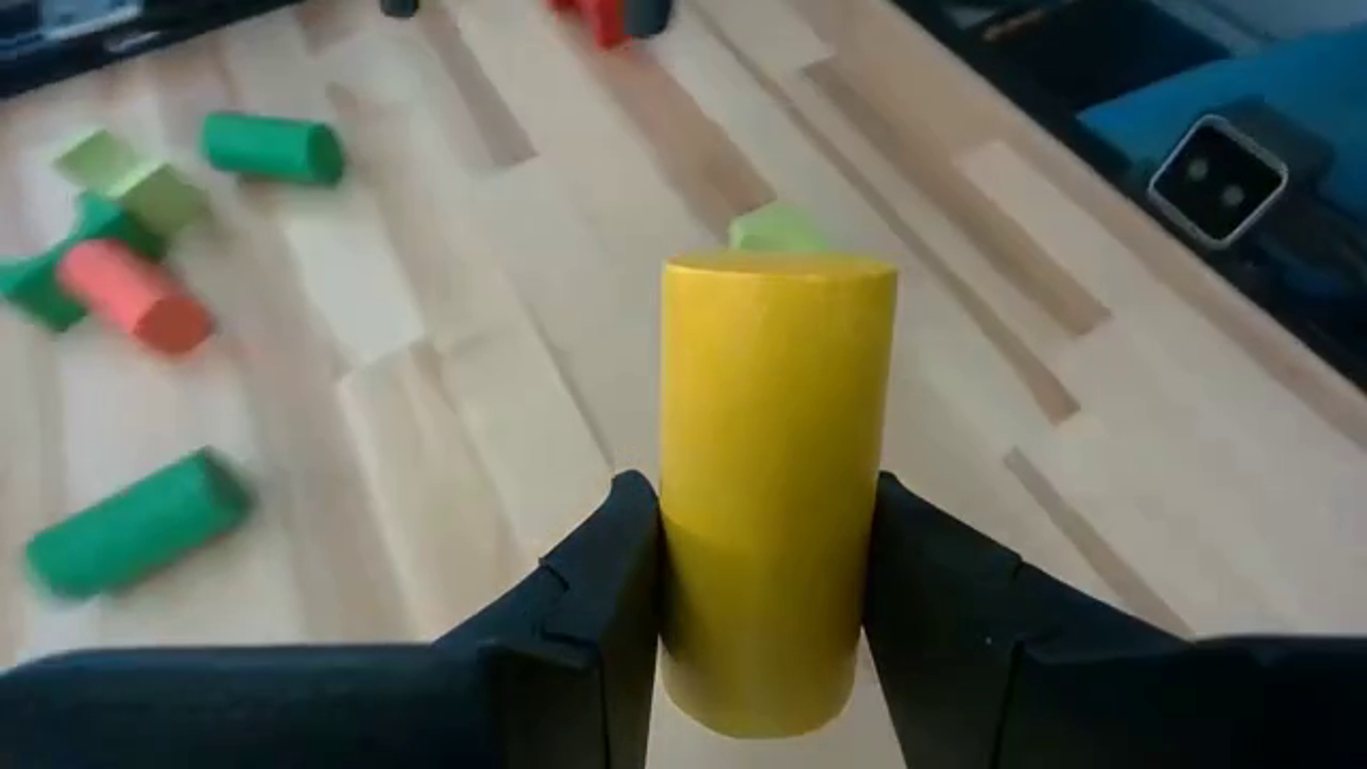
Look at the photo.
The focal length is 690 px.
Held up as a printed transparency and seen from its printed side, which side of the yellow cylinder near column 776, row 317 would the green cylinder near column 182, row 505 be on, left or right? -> left
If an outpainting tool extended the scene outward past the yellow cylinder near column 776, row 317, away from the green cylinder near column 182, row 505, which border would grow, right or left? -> right
